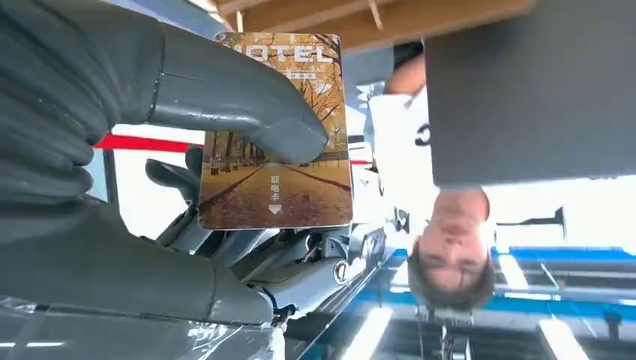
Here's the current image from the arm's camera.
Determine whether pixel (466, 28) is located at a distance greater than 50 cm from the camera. No
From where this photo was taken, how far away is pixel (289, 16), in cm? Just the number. 21.1
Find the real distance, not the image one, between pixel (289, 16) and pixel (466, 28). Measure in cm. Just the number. 12.8
